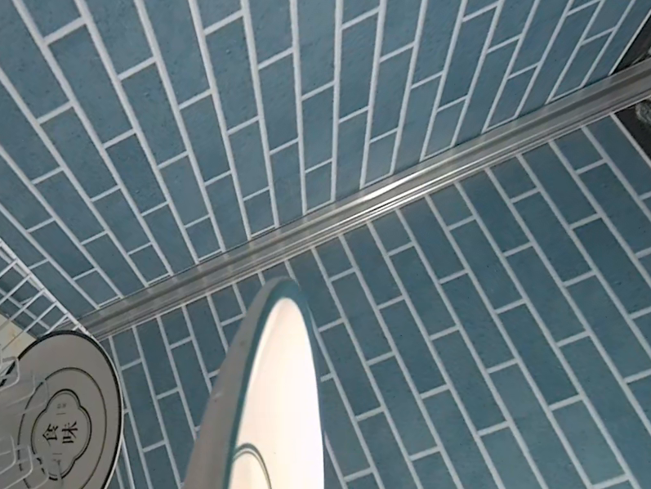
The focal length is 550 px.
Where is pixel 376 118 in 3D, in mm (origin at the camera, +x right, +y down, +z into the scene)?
(46, -130, 735)

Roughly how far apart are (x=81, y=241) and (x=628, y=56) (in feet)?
2.336

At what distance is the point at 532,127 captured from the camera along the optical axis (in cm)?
88.7

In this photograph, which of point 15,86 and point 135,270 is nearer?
point 15,86

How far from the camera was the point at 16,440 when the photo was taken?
43.7 centimetres

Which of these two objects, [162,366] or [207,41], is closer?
[207,41]

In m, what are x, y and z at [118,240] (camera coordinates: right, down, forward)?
(-0.260, -0.009, 0.675)

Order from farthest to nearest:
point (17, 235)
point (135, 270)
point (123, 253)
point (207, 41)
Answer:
point (135, 270) → point (123, 253) → point (17, 235) → point (207, 41)

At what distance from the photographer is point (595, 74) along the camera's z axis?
893 mm

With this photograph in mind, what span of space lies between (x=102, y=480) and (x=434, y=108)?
577 millimetres

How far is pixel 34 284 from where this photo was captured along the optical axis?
66.3 centimetres

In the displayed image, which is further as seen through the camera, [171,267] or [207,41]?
[171,267]

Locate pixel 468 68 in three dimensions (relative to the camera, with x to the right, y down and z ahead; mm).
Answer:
(141, -172, 745)

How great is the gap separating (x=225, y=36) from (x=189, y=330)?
38.8 centimetres

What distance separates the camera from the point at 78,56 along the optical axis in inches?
18.08

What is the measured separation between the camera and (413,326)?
0.793 m

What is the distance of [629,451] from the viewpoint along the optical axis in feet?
2.377

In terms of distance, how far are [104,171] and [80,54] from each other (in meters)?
0.137

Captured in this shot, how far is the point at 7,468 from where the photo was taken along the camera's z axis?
425mm

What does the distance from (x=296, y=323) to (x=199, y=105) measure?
1.504 ft

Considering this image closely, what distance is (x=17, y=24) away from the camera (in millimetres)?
412

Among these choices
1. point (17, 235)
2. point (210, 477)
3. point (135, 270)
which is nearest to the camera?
point (210, 477)

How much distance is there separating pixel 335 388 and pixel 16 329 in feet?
1.430
